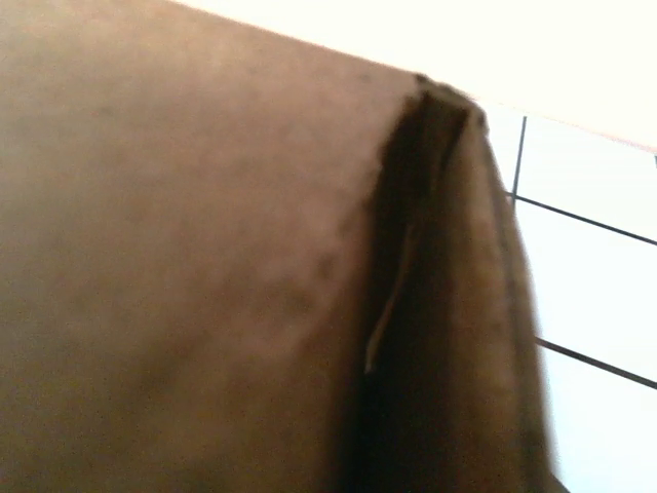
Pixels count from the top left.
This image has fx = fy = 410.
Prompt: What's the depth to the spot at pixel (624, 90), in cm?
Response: 31.3 cm, roughly.

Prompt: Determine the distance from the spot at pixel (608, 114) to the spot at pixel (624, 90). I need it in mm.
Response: Roughly 19 mm in a straight line.

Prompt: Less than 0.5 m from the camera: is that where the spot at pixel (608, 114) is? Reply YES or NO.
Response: YES

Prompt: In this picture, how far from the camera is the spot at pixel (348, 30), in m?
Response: 0.355 m from the camera.

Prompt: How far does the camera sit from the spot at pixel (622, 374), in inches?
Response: About 7.6 in.

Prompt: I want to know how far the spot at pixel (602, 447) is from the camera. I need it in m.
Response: 0.172 m from the camera.

